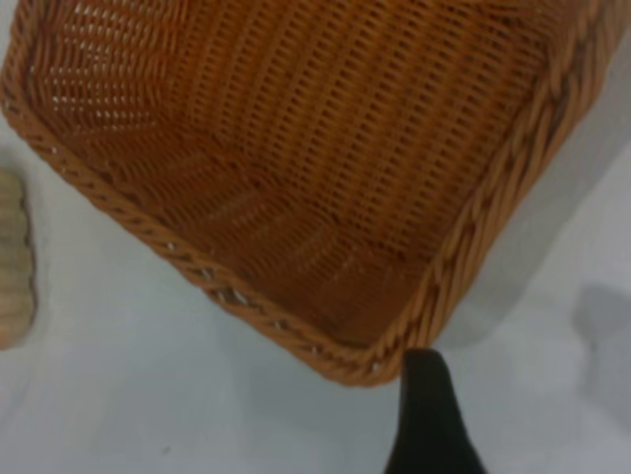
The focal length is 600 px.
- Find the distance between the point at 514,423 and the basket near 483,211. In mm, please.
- approx 131mm
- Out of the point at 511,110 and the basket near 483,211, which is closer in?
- The basket near 483,211 is closer.
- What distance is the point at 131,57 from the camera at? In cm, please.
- 36.1cm from the camera.
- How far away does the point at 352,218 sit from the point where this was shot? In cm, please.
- I'd say 31.9cm.
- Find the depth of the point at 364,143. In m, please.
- Looks like 0.316m.
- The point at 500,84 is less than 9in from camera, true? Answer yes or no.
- no
